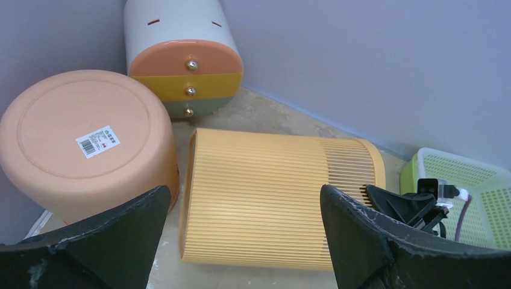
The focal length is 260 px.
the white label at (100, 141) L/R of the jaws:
left
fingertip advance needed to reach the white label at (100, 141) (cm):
15.2
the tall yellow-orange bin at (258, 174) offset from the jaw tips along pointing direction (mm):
142
